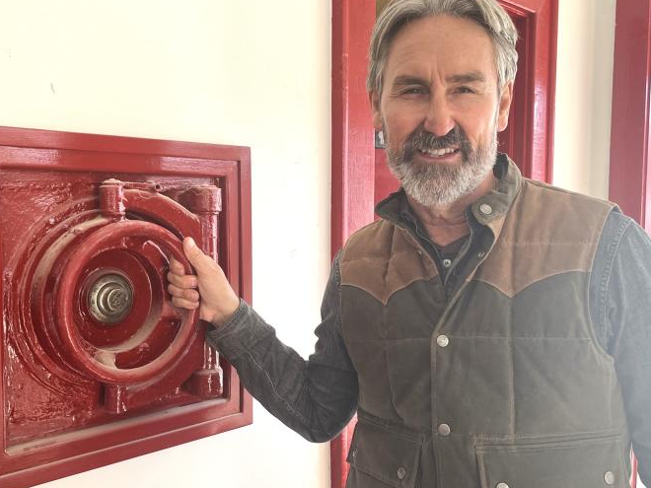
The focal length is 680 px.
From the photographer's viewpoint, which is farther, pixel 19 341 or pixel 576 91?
pixel 576 91

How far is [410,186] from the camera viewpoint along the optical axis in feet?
4.07

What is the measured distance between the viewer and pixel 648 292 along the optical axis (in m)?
1.11

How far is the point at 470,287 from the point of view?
116 centimetres

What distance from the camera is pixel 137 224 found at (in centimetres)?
113

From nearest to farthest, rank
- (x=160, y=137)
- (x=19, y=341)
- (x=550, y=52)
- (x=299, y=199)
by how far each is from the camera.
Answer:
(x=19, y=341), (x=160, y=137), (x=299, y=199), (x=550, y=52)

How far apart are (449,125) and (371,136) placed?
0.47 m

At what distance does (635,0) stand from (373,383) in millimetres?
1888

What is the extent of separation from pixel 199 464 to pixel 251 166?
0.62m

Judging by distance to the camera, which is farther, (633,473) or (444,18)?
(633,473)

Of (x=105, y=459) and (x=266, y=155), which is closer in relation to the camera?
(x=105, y=459)

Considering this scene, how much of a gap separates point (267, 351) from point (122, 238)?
37cm

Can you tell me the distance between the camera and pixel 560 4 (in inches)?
93.8

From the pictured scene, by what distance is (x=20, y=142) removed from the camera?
104 cm

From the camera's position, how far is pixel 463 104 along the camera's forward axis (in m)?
1.23

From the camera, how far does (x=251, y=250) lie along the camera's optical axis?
1.40 m

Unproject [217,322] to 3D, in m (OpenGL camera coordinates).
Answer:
(-0.21, -0.15, -1.27)

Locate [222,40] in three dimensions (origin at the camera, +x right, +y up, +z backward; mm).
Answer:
(-207, 406, -1358)

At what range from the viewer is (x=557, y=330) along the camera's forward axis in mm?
1124

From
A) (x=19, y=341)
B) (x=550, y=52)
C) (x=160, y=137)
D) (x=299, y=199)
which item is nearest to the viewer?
(x=19, y=341)

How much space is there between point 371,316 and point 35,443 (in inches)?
24.5

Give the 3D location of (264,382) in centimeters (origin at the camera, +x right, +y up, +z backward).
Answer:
(-12, -27, -132)

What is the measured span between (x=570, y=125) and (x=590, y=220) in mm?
1409
